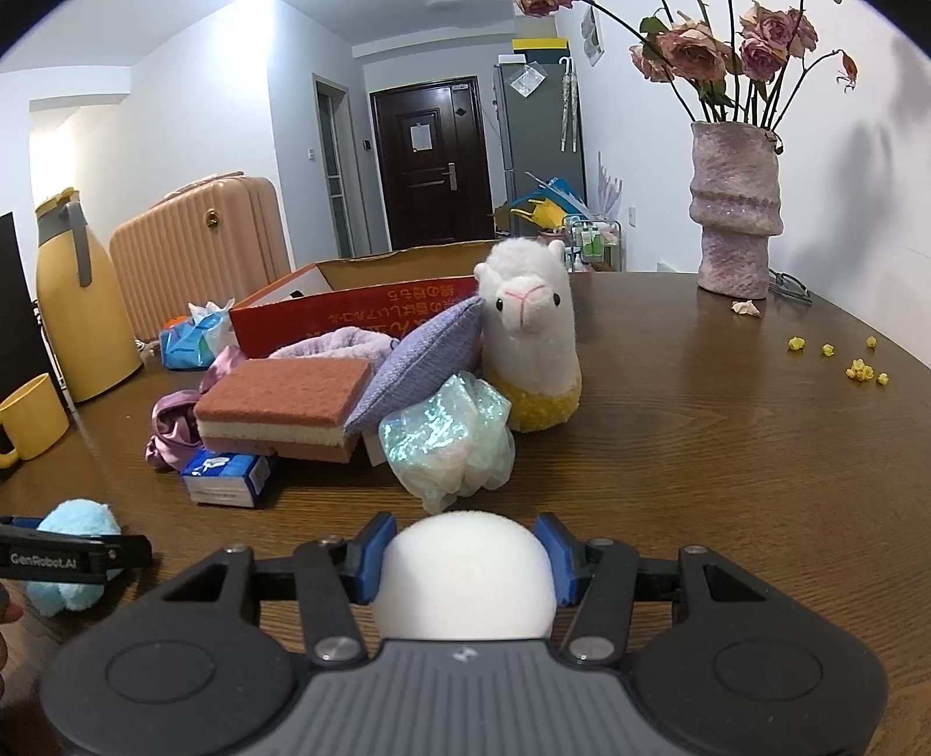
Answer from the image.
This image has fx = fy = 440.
Question: The iridescent bath pouf — how wide is it in reality? Reply in plain English.
Answer: The iridescent bath pouf has a width of 2.3 in.

Question: Point to the white round sponge, then give the depth in inches.
Answer: (463,576), 4.0 in

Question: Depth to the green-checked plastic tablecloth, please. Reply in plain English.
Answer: I can't spot any green-checked plastic tablecloth.

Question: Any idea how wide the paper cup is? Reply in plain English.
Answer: I don't see a paper cup.

